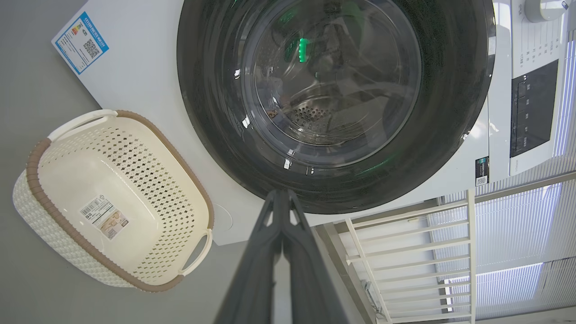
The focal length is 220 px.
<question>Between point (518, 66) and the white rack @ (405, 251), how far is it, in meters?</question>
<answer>1.515 m</answer>
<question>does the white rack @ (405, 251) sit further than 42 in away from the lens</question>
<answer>yes</answer>
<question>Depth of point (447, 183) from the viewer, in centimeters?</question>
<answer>40.3 cm</answer>
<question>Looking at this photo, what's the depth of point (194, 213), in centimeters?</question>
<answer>48.0 cm</answer>
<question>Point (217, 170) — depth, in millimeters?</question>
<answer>476 mm</answer>
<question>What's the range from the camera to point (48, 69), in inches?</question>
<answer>15.3 in</answer>
